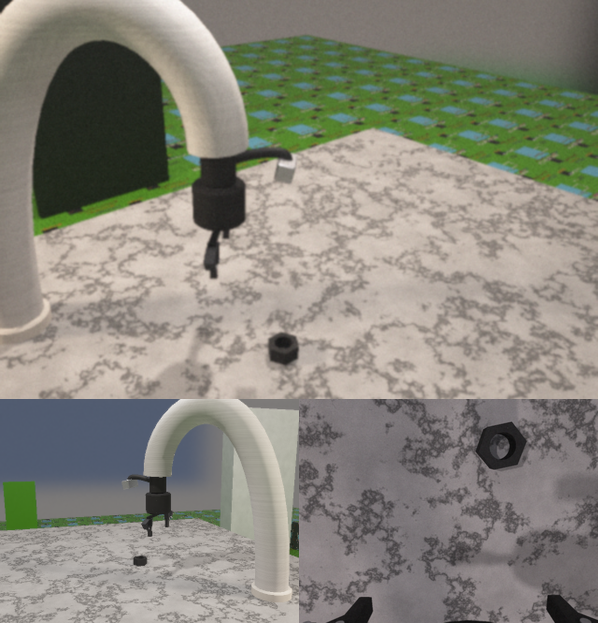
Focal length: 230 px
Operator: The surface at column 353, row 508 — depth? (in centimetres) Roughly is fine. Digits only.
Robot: 24
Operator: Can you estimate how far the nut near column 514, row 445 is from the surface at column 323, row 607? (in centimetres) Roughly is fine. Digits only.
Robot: 27
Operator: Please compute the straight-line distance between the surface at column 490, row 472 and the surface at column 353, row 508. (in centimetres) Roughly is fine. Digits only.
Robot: 15
